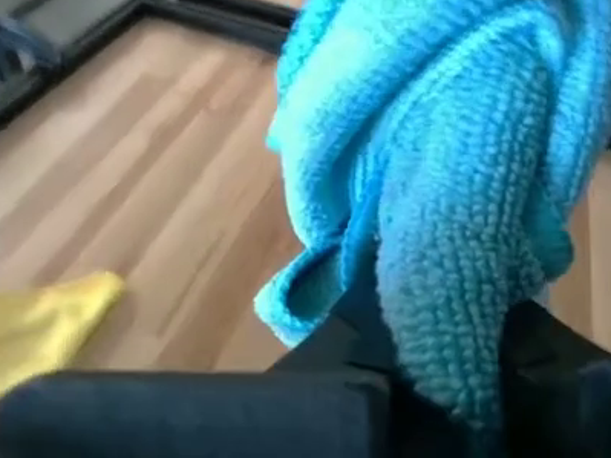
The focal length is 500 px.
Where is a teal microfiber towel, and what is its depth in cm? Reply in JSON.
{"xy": [452, 100], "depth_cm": 8.4}
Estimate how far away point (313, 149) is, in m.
0.101
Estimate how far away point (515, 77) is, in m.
0.081
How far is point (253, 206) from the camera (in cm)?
42.6
